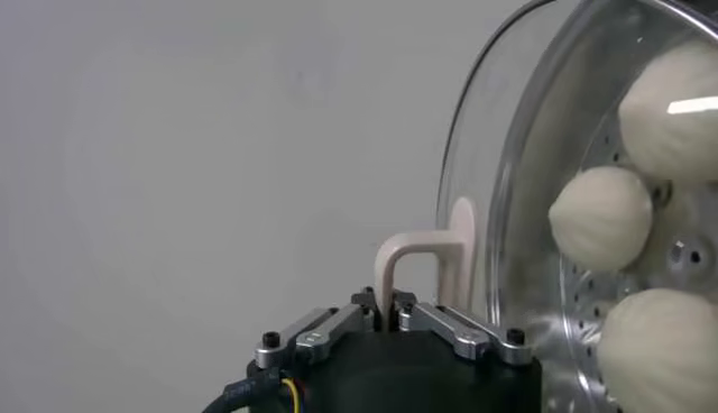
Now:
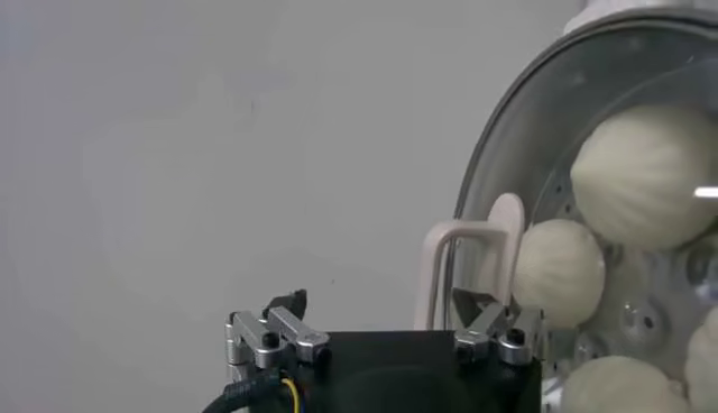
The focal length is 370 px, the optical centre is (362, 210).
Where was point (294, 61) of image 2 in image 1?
[344, 28]
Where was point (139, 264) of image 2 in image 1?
[202, 220]
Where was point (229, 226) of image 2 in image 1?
[282, 186]
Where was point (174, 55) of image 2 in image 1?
[233, 25]
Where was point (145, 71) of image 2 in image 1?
[207, 41]
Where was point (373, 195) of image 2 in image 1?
[418, 159]
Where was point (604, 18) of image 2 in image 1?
out of view
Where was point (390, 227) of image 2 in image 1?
[435, 190]
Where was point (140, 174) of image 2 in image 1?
[203, 137]
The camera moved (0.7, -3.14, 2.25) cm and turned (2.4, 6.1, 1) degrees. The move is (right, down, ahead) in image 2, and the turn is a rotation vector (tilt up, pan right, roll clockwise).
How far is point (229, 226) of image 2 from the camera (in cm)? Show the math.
In image 1: (282, 186)
Lens distortion: small
With the camera's turn undone = (282, 186) rotated by (-2.4, -6.1, -1) degrees = (240, 203)
Parallax in y = 203 − 226 = -23 px
Pixels from centre = 203 − 210 = -7 px
Depth = (focal length × move down − pixels from centre × move ahead) ÷ parallax = (370 × (-3.14) − (-7) × 2.25) ÷ (-23) = (-1161.8 − (-15.75)) ÷ (-23) = -1146.05 ÷ (-23) = 49.8 cm
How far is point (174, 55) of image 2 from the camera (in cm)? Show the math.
In image 1: (233, 25)
Lens distortion: small
With the camera's turn undone = (233, 25) rotated by (-2.4, -6.1, -1) degrees = (187, 39)
Parallax in y = 39 − 55 = -16 px
Pixels from centre = 39 − 210 = -171 px
Depth = (focal length × move down − pixels from centre × move ahead) ÷ parallax = (370 × (-3.14) − (-171) × 2.25) ÷ (-16) = (-1161.8 − (-384.75)) ÷ (-16) = -777.05 ÷ (-16) = 48.6 cm
